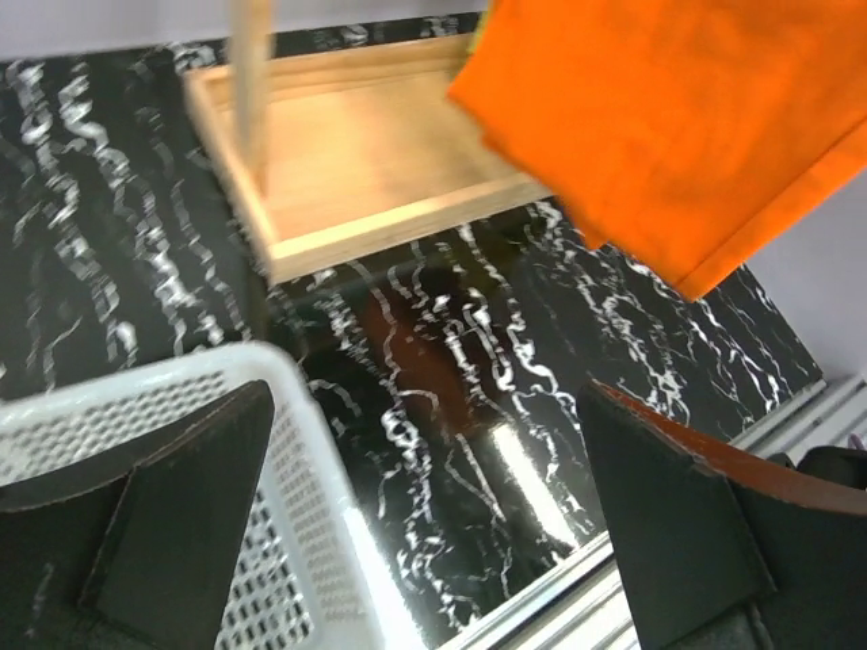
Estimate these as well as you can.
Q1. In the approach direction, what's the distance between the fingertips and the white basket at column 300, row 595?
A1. Counting only the direction the gripper points, the white basket is ahead of the jaw tips by 0.029 m.

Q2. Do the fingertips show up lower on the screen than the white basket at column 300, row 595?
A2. No.

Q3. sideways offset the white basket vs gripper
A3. The lateral move that lines the hand up with the white basket is 0.108 m left.

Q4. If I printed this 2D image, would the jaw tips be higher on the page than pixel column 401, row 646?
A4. Yes.

